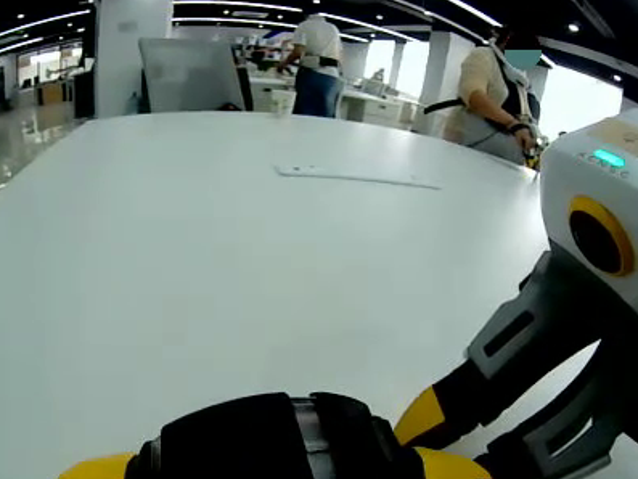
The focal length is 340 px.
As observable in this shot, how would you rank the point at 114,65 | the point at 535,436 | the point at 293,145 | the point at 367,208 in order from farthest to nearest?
the point at 114,65
the point at 293,145
the point at 367,208
the point at 535,436

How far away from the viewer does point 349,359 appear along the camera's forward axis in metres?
0.213

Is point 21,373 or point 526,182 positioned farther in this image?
point 526,182

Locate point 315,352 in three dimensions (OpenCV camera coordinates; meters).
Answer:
(-0.002, 0.073, 0.212)

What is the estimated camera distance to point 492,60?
1279mm

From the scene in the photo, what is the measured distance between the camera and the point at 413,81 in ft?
19.254

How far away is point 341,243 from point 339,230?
0.028m

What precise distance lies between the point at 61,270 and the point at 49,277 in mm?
13

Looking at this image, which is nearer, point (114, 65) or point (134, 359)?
point (134, 359)

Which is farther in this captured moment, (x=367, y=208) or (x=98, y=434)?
(x=367, y=208)

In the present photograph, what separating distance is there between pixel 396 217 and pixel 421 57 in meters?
6.527

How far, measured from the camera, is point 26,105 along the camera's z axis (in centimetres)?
348.0

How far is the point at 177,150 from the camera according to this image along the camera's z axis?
56.1cm

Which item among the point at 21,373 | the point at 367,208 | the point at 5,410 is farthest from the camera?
the point at 367,208

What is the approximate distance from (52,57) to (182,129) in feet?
17.707

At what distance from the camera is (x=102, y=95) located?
10.688 ft

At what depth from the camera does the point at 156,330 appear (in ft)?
0.653

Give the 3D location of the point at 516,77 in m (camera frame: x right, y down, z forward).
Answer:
(0.947, -0.811, 1.300)

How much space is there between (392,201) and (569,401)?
1.367 ft

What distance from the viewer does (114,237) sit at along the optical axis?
287 mm

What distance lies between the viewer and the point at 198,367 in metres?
0.181

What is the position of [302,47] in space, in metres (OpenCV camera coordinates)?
(-0.085, -1.506, 2.351)

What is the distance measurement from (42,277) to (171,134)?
1.758 ft
